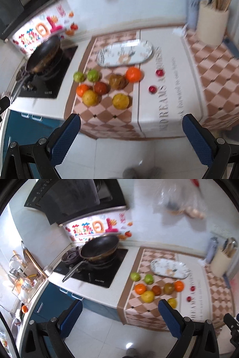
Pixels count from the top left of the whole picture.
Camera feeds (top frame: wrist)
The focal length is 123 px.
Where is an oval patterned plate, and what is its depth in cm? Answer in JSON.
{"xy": [124, 56], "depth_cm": 58.2}
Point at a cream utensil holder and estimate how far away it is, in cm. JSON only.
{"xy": [212, 24], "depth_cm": 40.0}
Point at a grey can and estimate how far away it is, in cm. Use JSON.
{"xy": [191, 8], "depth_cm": 48.5}
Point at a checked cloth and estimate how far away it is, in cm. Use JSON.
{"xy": [221, 84], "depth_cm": 38.9}
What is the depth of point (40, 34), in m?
0.748
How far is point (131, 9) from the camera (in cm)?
61.8
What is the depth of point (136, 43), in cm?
59.8
